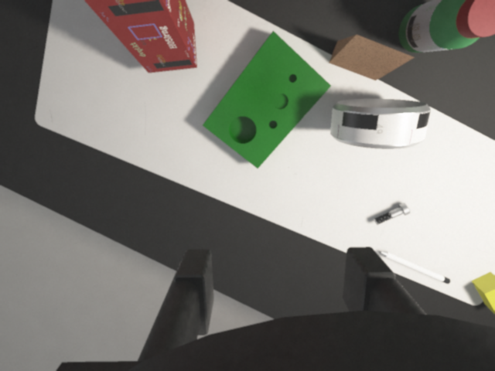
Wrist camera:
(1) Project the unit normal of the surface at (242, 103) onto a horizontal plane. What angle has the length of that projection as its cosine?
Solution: Approx. 90 degrees.
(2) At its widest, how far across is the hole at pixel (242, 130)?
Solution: Approx. 0.030 metres.
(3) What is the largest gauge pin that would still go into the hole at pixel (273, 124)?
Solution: Approx. 0.009 metres.
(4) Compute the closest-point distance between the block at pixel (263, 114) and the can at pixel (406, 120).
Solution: Approx. 0.015 metres.
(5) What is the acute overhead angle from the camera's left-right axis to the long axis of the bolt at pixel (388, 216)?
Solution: Approx. 30 degrees.
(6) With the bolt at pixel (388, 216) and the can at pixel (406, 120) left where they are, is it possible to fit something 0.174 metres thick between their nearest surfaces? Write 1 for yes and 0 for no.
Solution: 0
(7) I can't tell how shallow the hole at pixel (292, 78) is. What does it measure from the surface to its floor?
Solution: Approx. 0.007 metres.
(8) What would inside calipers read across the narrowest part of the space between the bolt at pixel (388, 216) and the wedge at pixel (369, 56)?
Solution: Approx. 0.152 metres.
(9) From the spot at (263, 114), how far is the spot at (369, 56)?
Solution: Approx. 0.111 metres.
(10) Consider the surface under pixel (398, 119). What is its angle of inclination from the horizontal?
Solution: Approx. 0 degrees.
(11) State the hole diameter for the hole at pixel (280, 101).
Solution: Approx. 0.016 metres.
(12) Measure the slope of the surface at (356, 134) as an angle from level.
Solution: Approx. 44 degrees.
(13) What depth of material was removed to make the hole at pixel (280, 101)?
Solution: Approx. 0.003 metres.
